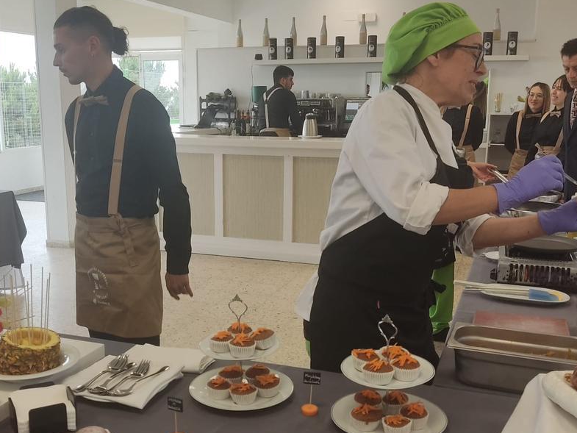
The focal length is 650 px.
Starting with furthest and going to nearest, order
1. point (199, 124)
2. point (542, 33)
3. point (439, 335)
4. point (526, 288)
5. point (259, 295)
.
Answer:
1. point (199, 124)
2. point (542, 33)
3. point (259, 295)
4. point (439, 335)
5. point (526, 288)

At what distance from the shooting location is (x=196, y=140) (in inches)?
230

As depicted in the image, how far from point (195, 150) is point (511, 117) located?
2.88 meters

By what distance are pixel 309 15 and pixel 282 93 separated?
105 inches

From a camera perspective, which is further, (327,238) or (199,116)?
(199,116)

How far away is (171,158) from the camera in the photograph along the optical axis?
217cm

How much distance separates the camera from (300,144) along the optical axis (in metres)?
5.47

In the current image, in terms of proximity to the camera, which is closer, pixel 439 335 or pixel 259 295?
pixel 439 335

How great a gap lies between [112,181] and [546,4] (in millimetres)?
6237

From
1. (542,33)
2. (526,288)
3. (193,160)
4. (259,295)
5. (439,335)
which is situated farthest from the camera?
(542,33)

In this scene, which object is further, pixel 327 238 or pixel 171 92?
pixel 171 92

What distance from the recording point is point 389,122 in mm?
1509

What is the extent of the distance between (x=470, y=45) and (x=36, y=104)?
9.79 m

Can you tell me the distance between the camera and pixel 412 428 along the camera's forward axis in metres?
1.19

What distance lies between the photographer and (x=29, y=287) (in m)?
1.43

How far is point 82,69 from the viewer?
2.13m

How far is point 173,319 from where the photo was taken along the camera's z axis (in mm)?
4168

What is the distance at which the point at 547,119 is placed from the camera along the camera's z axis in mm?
5177

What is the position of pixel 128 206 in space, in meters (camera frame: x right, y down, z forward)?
(-0.53, -0.03, 2.13)

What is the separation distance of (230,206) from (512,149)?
261 centimetres

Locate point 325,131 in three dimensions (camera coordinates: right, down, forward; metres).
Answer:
(0.47, -1.07, 8.40)

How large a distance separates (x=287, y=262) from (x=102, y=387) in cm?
442

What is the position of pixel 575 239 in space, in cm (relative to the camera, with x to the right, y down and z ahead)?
(104, 8, 242)
